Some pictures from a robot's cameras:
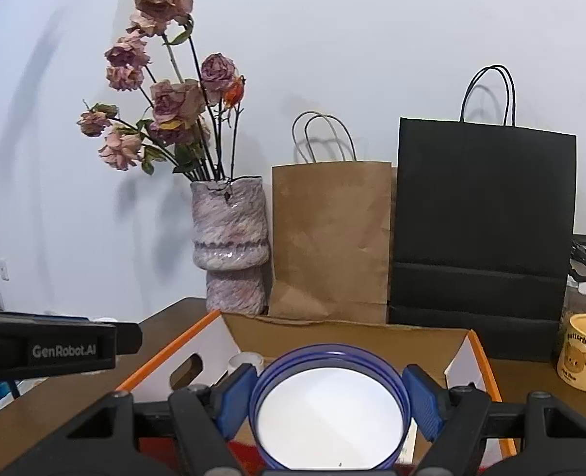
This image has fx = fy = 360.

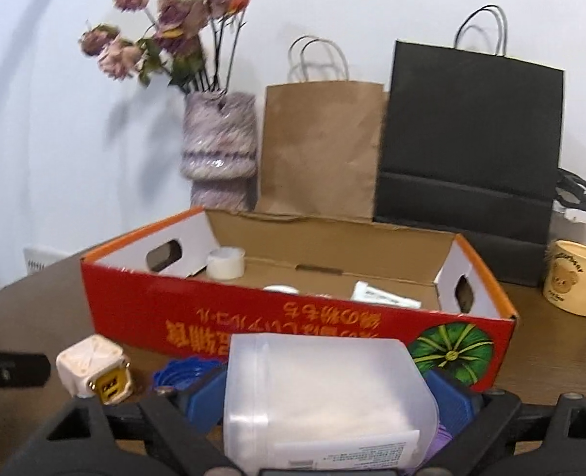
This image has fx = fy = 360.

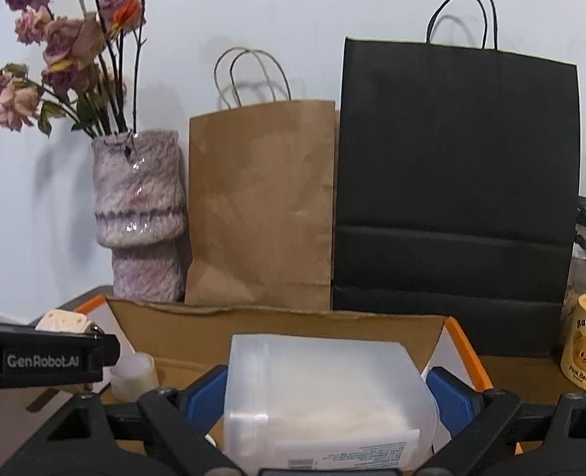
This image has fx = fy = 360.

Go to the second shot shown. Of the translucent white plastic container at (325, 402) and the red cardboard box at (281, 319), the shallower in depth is the translucent white plastic container.
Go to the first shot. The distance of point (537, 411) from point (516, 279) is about 427 millimetres.
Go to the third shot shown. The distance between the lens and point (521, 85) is 285 millimetres.
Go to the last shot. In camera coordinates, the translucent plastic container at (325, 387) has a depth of 116 millimetres.
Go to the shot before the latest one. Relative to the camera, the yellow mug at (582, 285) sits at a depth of 340 millimetres.
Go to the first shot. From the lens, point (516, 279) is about 418 millimetres away.
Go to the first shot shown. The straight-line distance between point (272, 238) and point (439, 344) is 346 millimetres.
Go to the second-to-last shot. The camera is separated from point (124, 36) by 714 millimetres.
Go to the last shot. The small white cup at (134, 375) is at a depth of 270 millimetres.
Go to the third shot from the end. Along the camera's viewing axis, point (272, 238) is 638 millimetres out.
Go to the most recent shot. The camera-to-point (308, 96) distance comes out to 456 millimetres.
